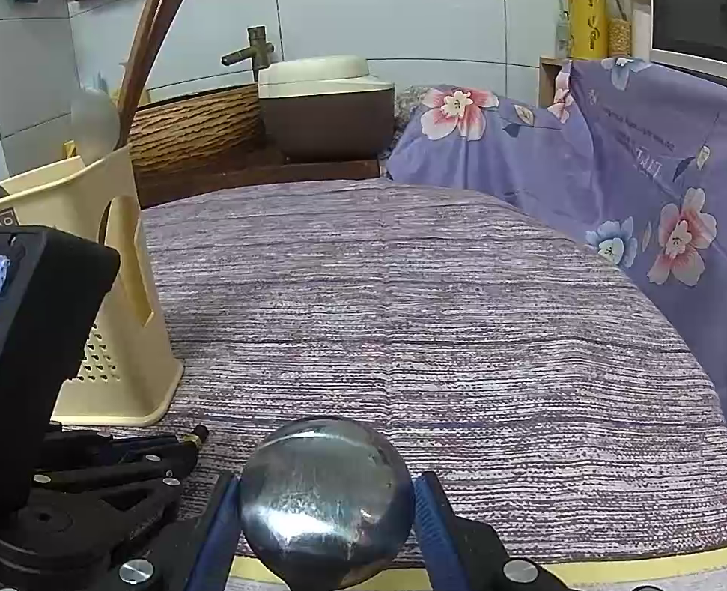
| the metal spoon near (326, 497) observed depth | 0.103 m |
| greater camera distance (the rice cooker near (326, 100), the holder near (117, 302)) | The rice cooker |
| depth reading for the point at (708, 261) | 0.501 m |
| the point at (49, 392) or the point at (359, 365) in front | The point at (49, 392) |
| Distance (the holder near (117, 302), the point at (507, 235)) | 0.356 m |
